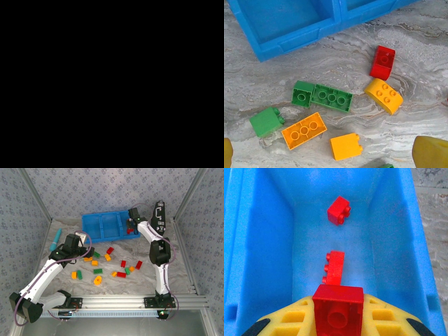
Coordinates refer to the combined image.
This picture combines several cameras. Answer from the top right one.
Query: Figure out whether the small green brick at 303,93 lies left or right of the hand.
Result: left
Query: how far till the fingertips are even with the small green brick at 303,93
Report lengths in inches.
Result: 7.4 inches
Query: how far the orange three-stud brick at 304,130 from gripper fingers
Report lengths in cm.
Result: 19.6 centimeters
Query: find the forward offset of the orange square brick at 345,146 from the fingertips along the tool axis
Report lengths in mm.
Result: 126 millimeters
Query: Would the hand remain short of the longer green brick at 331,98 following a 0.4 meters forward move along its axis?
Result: no
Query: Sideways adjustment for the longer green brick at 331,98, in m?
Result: 0.018 meters to the right
